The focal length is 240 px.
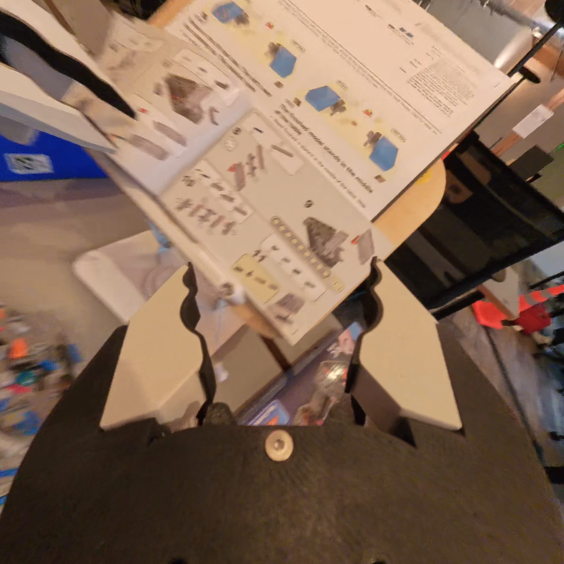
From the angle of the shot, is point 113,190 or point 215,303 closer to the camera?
point 215,303

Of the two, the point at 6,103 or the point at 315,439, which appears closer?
the point at 315,439

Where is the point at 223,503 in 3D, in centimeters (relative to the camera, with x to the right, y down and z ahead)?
(-1.0, 3.9, 4.2)

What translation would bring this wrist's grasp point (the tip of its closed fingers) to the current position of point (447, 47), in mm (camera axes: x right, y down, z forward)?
(185, -248, 112)

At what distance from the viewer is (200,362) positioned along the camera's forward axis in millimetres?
71

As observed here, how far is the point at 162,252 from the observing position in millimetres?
388

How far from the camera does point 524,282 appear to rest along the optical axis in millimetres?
4289

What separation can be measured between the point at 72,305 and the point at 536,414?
324.3 centimetres

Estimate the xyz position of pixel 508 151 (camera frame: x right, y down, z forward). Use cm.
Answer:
(438.2, -253.4, 458.1)

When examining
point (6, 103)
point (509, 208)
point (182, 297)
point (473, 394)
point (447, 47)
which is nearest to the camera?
point (473, 394)

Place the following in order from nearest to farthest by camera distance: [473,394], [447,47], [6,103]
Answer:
1. [473,394]
2. [6,103]
3. [447,47]

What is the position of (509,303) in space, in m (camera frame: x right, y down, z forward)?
(1.151, 0.108, 1.197)

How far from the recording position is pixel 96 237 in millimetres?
357

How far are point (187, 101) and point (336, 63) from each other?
0.15 metres

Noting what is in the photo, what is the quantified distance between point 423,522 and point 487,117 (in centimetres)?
693.4

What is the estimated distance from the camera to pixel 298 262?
21.2 centimetres

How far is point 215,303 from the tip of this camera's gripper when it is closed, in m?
0.26

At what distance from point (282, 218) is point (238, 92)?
0.12 metres

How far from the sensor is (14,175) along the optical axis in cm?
33.7

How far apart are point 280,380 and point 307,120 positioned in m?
0.32

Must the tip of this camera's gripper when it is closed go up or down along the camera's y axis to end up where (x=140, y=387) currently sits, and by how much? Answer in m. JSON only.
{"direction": "down", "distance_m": 0.043}

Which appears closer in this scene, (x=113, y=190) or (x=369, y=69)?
(x=369, y=69)

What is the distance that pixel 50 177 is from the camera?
1.214ft

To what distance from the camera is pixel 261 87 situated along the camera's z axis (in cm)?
22.6

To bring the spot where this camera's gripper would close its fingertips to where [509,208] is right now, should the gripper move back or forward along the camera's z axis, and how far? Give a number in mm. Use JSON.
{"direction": "forward", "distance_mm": 596}

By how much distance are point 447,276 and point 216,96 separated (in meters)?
1.16

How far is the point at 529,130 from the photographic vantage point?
13.505 feet
